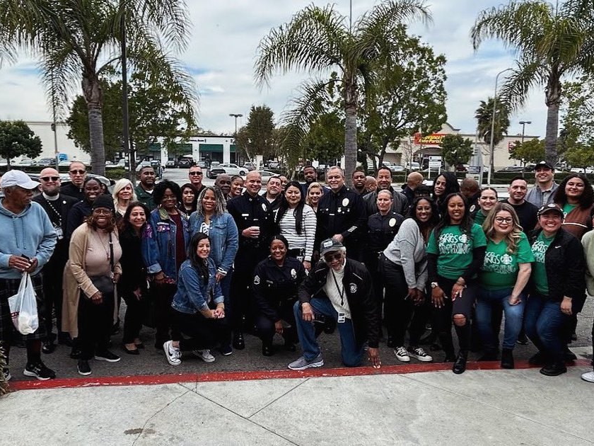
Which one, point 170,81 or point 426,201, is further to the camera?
point 170,81

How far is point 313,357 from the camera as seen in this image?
4.25m

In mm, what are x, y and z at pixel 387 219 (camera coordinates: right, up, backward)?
(989, 34, -5082)

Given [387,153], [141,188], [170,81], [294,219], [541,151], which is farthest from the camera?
[387,153]

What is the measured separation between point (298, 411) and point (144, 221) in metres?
2.31

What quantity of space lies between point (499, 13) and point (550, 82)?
2.15 meters

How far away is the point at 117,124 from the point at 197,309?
21822 millimetres

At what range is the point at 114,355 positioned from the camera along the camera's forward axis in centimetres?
428

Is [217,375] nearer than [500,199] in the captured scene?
Yes

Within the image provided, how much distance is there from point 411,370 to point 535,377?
1.03 meters

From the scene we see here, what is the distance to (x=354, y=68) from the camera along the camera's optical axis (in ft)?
33.2

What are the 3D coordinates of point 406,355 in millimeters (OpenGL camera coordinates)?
(1044, -1275, -4470)

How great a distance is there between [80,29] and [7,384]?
7.85 m

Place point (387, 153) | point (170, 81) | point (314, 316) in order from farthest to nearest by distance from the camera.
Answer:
1. point (387, 153)
2. point (170, 81)
3. point (314, 316)

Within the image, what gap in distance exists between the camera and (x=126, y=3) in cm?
920

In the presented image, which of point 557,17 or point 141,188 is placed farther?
point 557,17

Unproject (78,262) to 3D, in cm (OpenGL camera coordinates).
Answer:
(-187, -34, -385)

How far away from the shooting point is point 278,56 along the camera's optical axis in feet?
33.7

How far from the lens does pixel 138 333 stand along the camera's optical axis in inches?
188

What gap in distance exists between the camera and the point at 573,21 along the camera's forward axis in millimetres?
10852

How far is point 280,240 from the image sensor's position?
176 inches

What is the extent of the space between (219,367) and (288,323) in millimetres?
791

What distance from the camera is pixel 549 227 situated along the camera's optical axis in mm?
4072
